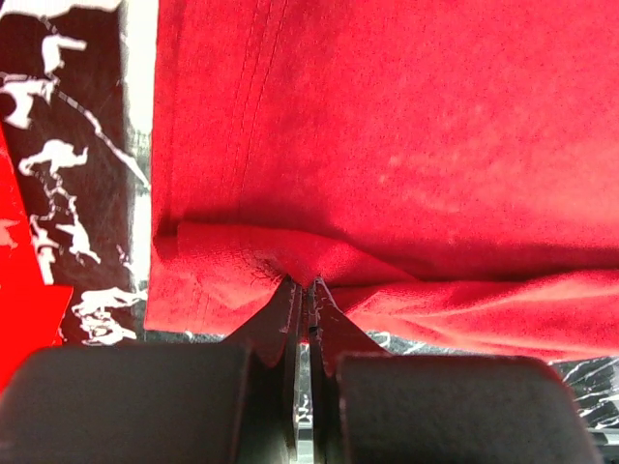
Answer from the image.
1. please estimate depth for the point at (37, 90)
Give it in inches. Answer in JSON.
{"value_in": 4.1}
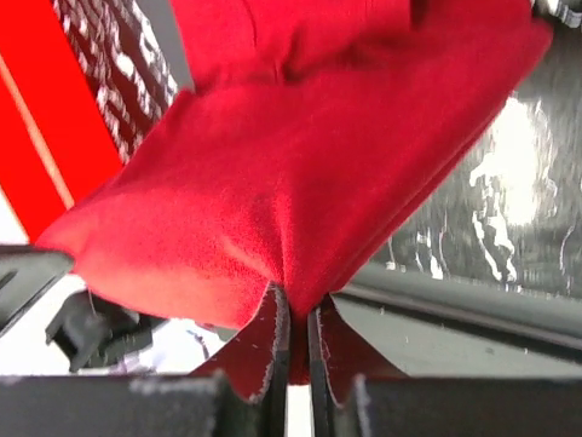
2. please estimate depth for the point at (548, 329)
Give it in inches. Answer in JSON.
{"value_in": 10.7}
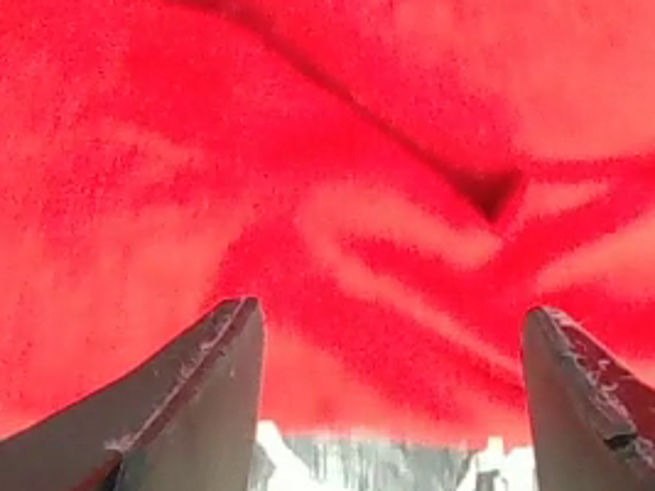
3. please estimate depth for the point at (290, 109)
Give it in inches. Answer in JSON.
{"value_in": 8.4}
